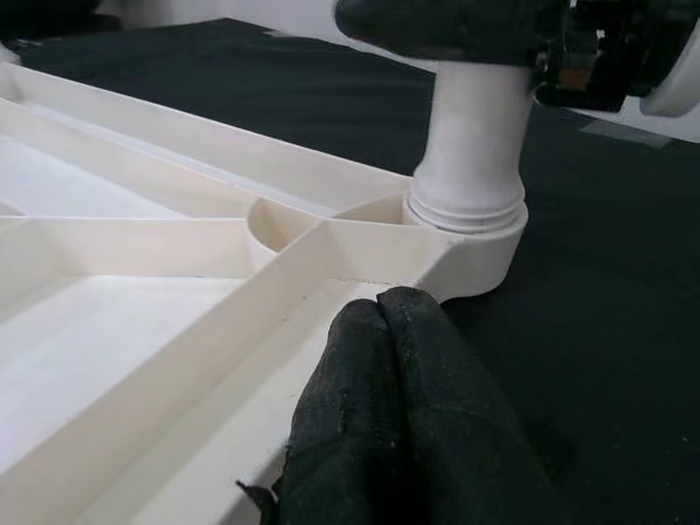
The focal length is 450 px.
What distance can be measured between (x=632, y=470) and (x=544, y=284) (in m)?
0.096

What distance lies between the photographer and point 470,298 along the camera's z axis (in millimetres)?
218

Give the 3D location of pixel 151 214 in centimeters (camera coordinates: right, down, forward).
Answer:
(-11.8, -2.9, 26.4)

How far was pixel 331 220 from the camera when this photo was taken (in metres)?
0.198

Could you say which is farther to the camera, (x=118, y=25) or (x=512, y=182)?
(x=118, y=25)

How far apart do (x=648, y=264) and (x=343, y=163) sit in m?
0.178

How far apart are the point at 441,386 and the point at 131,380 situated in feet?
0.367

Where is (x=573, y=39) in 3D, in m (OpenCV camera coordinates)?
(0.077, -0.077, 0.150)

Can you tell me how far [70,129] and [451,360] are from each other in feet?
1.078

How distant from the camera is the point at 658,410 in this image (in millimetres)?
173

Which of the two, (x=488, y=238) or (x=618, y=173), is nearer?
(x=488, y=238)

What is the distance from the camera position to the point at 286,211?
0.211m

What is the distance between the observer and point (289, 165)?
0.264m

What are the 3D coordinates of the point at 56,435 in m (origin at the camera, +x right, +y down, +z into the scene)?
(-0.081, 0.048, 0.121)

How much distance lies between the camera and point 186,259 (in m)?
0.219

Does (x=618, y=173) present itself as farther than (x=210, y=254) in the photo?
Yes

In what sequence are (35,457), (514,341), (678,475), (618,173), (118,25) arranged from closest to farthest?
(35,457)
(678,475)
(514,341)
(618,173)
(118,25)

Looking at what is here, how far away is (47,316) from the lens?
0.206m

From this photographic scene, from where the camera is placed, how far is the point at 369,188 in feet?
0.794

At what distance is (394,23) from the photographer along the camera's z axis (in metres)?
0.148

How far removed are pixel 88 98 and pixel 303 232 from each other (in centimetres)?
25.9

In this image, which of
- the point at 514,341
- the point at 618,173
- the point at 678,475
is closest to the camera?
the point at 678,475

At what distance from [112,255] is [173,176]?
59mm
